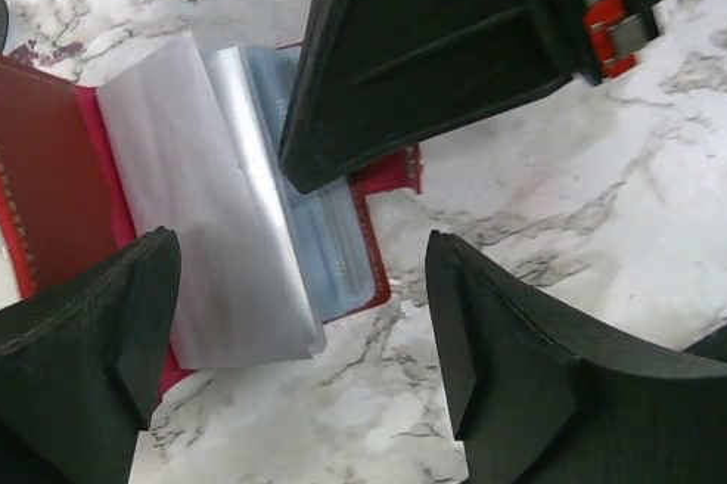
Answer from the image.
**Would the red card holder at (36, 123) appear on the left or right if this photo were shown unmirrored?
[A] right [B] left**
[B]

**Hooking the red card holder at (36, 123) and towing it leftward across the picture would take it which way, toward the centre or away from the centre?
[A] toward the centre [B] away from the centre**
[B]

